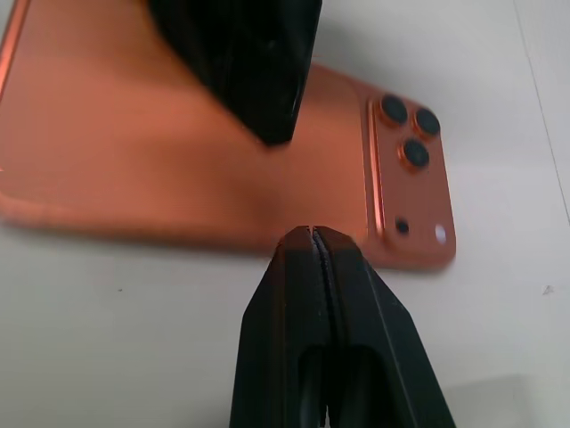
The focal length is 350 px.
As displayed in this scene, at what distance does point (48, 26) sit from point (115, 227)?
61mm

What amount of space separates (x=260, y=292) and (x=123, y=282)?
50 mm

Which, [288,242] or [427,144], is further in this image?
[427,144]

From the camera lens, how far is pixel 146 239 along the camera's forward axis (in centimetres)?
9.9

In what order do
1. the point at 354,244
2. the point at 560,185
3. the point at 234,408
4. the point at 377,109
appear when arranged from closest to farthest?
1. the point at 234,408
2. the point at 354,244
3. the point at 377,109
4. the point at 560,185

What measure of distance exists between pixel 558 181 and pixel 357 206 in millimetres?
183

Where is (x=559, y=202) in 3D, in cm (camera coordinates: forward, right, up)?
(22.1, 17.8, 0.7)

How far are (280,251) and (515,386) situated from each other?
5.70 inches

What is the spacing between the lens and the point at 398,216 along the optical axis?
13.9cm

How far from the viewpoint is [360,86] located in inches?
6.01

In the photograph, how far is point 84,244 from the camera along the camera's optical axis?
9.6 cm

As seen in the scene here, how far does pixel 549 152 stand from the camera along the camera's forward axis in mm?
234

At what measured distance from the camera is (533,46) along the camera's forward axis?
268 millimetres

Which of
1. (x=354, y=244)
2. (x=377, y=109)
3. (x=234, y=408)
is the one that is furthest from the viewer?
(x=377, y=109)

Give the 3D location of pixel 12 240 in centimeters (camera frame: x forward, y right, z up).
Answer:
(9.1, -7.0, -0.7)

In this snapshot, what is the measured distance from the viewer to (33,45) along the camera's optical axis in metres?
0.10

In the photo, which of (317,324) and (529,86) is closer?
(317,324)

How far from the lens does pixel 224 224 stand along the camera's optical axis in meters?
0.10

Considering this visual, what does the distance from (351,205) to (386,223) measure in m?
0.02

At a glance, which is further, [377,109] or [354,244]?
[377,109]

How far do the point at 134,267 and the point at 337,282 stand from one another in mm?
62

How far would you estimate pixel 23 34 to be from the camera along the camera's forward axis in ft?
0.32

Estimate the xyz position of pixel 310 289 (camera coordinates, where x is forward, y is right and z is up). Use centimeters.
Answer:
(6.6, 0.6, -1.4)
